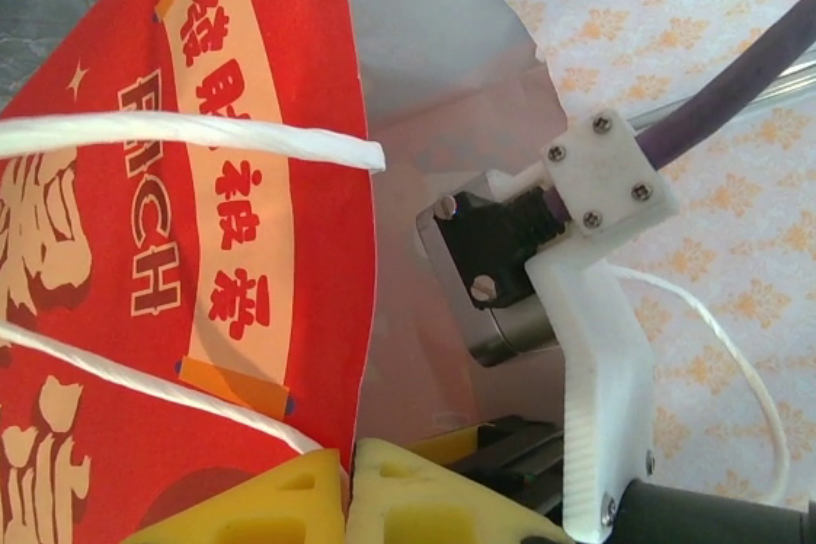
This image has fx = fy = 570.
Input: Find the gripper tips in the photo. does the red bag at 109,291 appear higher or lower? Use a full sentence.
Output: The red bag at 109,291 is higher in the photo.
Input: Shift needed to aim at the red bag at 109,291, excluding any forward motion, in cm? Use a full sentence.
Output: Depth aside, aligning with the red bag at 109,291 needs a move of 6.2 centimetres left and 0.4 centimetres up.
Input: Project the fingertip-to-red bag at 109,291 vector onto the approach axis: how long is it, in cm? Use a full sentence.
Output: The gripper's remaining advance to be level with the red bag at 109,291 is 5.4 centimetres.
